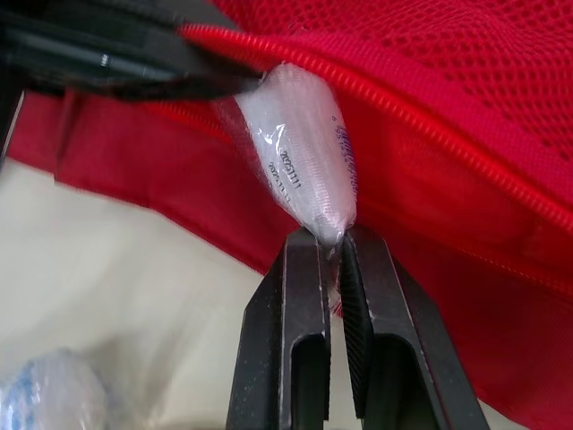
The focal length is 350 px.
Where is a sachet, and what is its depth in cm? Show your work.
Position in the image: (300, 149)
Opposite edges: (259, 83), (353, 223)
Apparent size = √((353 − 259)² + (223 − 83)²) = 169 px
True size ≈ 4.1 cm
Distance from the camera = focal length × true size ÷ apparent size = 350 × 4.1 ÷ 169 = 8.5 cm
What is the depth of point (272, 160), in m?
0.085
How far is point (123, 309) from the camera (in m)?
0.132
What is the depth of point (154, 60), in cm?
7.6
